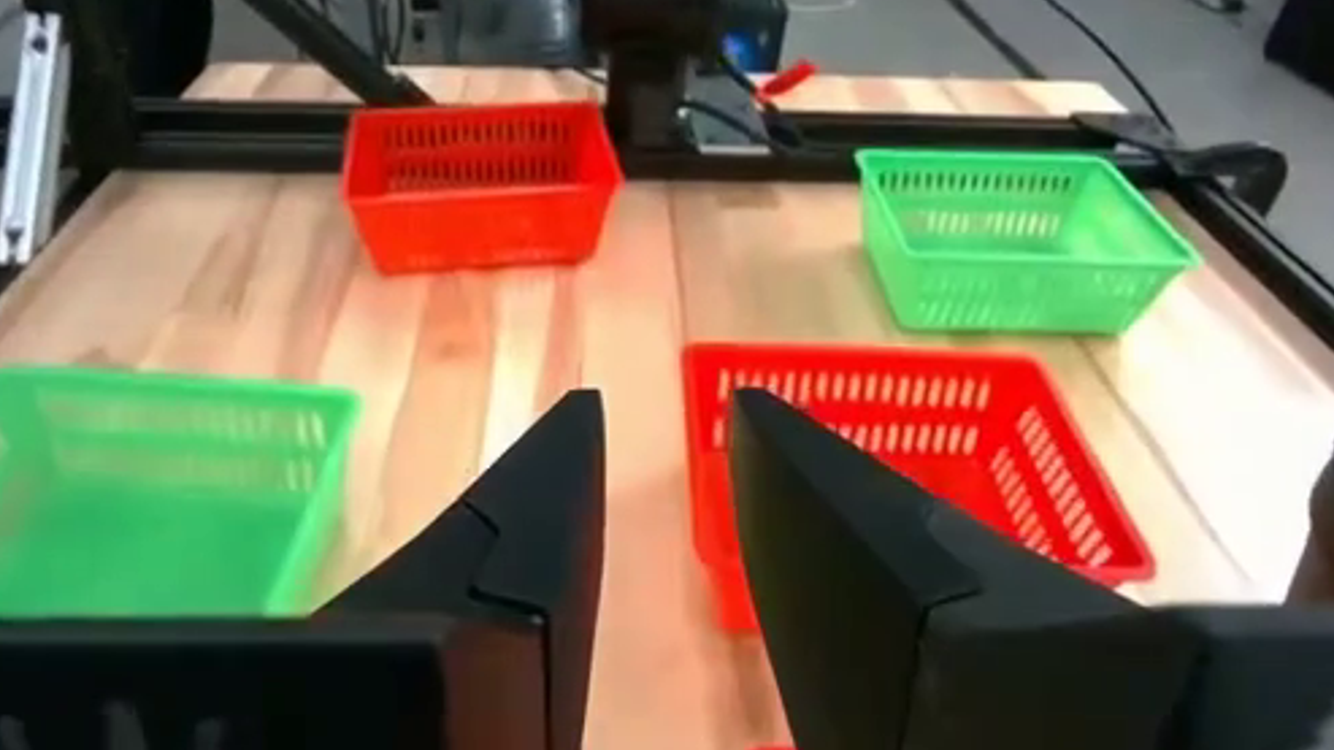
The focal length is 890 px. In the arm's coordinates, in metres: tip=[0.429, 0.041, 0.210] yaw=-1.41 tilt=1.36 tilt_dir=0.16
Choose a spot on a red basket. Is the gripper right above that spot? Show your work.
Red basket: pixel (932, 442)
Spot straight below the gripper: below the picture
Gap right in the picture ≈ 0.139 m
Gap up in the picture ≈ 0.214 m
Picture right, in the arm's axes = (cos(yaw), sin(yaw)) = (cos(-1.41), sin(-1.41)) = (0.160, -0.987)
Picture up, in the arm's axes = (-sin(yaw), cos(yaw)) = (0.987, 0.160)
Move = gap right × picture right + gap up × picture up = 0.139 × (0.160, -0.987) + 0.214 × (0.987, 0.160) = (0.233, -0.103) m
Goal = tip + move = (0.429, 0.041) + (0.233, -0.103) = (0.662, -0.062) m
Length of the move = √(0.233² + (-0.103)²) = 0.255 m
Lined up (within 0.02 m)? 0.255 ≥ 0.02, so no
